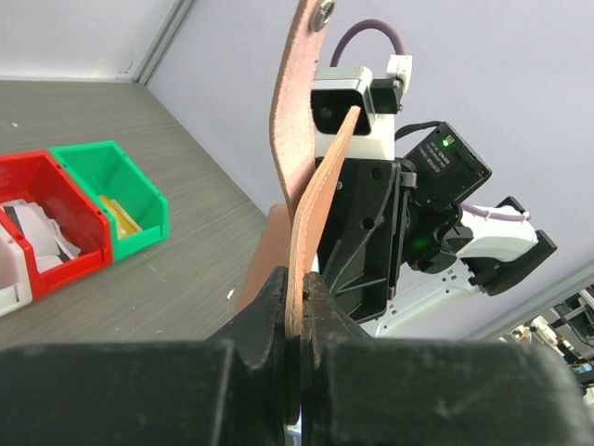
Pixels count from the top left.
Prompt: Order the surface at (252, 23) and the surface at (125, 190) by distance to the camera: which is closest?
Response: The surface at (125, 190).

Prompt: Order the surface at (443, 46) and the surface at (225, 126) by distance to the camera: which is closest?
Response: The surface at (443, 46).

Prompt: Order the surface at (225, 198) and the surface at (156, 259) by distance to the camera: which is closest?
Response: The surface at (156, 259).

Prompt: Now find how far the surface at (252, 23) is from the surface at (225, 198).
Response: 0.392 meters.

Prompt: What's the camera depth reading for the surface at (48, 140)?
Response: 0.683 meters.

